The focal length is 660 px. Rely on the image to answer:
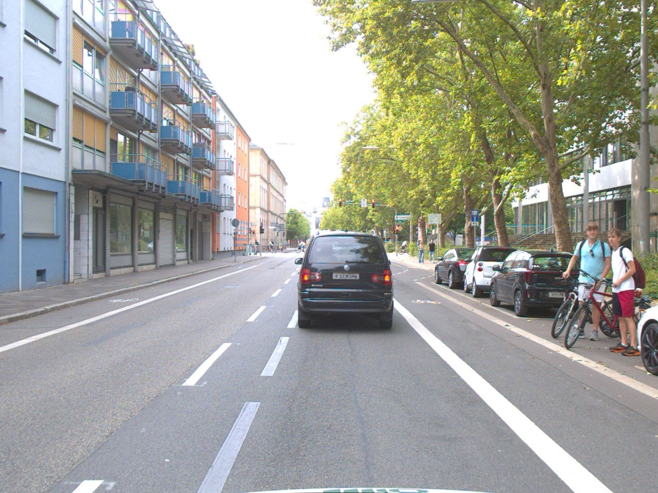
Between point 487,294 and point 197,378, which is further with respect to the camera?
point 487,294

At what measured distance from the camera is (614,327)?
415 inches

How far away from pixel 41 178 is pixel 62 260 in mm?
2932

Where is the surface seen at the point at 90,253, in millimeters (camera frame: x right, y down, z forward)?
(-8980, 252, 25184)

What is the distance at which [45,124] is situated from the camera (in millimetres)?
21400

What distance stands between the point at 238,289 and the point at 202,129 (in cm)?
2699

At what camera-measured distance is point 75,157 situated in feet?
78.8

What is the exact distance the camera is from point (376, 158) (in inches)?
2514

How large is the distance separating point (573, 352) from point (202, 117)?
36934 mm

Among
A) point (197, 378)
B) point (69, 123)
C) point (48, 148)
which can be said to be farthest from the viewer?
point (69, 123)

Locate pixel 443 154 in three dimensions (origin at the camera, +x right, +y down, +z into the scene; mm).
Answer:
(7793, -5950, 44985)

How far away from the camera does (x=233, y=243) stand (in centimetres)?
6188

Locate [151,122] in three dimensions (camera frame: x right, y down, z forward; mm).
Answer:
(-7972, -5346, 30041)

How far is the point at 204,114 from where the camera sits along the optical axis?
1715 inches

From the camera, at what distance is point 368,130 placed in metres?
60.4

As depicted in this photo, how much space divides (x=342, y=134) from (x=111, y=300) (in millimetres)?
41236

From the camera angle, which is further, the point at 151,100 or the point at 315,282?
the point at 151,100

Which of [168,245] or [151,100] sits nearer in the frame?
[151,100]

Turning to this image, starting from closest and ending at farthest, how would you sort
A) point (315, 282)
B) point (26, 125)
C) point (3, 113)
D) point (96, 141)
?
point (315, 282) < point (3, 113) < point (26, 125) < point (96, 141)

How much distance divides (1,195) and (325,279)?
11755mm

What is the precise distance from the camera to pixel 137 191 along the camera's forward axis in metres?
30.1

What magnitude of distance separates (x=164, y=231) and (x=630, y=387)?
1268 inches

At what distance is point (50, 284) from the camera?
70.9 feet
